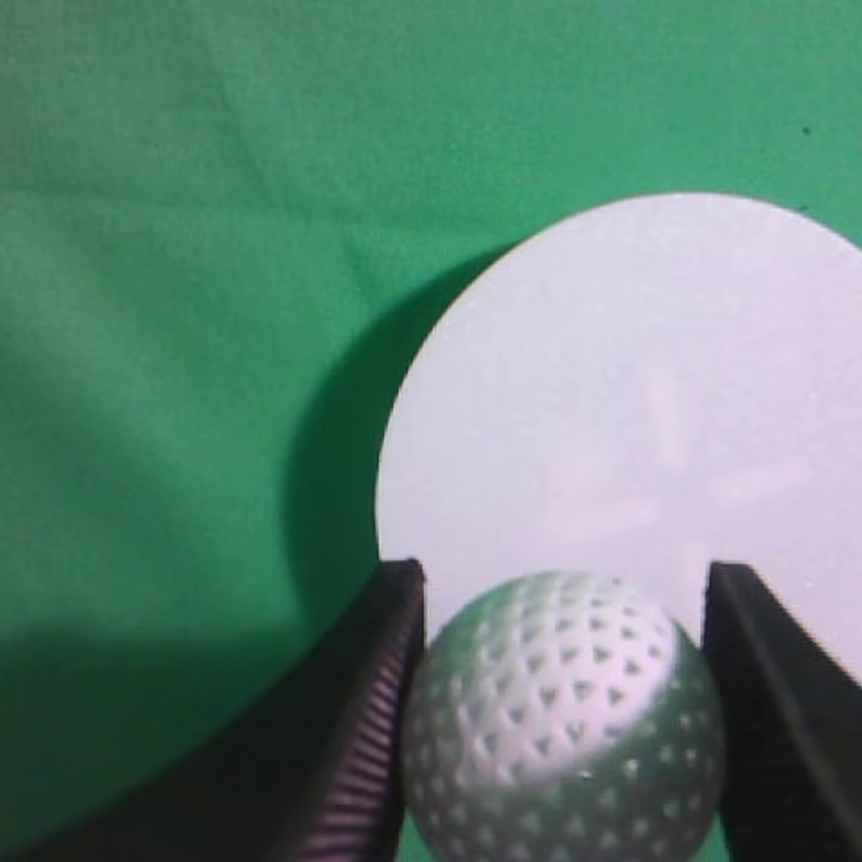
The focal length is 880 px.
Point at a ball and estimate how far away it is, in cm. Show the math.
Position in the image: (564, 721)
Endpoints: (406, 716), (721, 716)
Size in the image = 721 - 406 = 315 px
True size: about 3.5 cm
Depth = focal length * true size / size in the image = 880 * 3.5 / 315 = 9.8 cm
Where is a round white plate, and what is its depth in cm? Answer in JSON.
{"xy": [699, 397], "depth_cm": 17.7}
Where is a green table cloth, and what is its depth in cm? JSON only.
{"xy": [162, 270], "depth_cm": 18.0}
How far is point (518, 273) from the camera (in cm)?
16.8
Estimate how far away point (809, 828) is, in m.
0.071
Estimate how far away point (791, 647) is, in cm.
9.4
